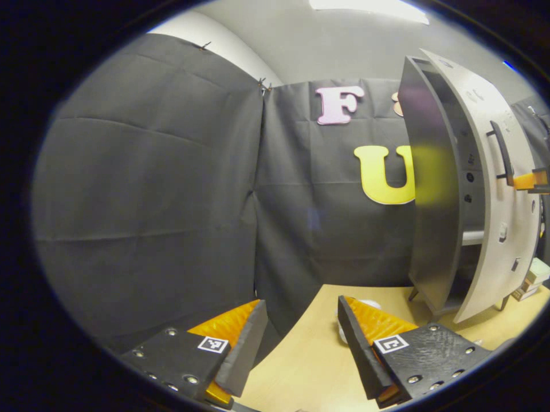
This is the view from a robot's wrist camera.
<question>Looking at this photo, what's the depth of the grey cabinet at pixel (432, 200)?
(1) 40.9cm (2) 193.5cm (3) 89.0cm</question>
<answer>1</answer>
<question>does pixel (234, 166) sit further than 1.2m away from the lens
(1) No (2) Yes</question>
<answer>1</answer>
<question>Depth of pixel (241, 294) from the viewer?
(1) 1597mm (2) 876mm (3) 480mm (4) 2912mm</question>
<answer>2</answer>
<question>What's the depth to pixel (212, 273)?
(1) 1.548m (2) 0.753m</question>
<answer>2</answer>
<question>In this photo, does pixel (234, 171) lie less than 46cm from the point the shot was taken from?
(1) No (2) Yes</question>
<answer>1</answer>
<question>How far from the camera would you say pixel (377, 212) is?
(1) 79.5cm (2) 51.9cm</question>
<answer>1</answer>
